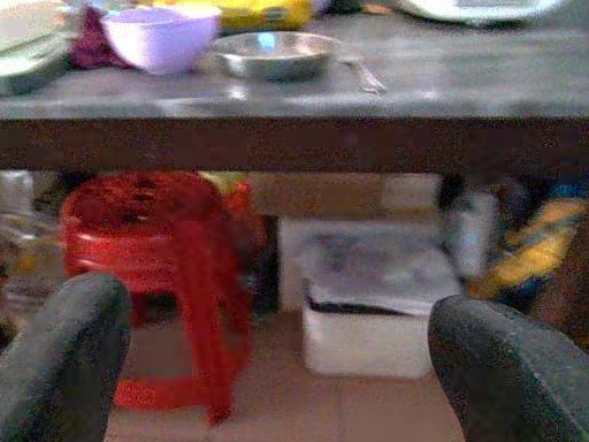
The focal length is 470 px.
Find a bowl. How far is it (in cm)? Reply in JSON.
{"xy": [161, 40], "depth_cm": 52.4}
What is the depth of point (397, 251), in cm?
100.3
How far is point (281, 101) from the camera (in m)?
0.479
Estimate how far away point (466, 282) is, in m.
1.026
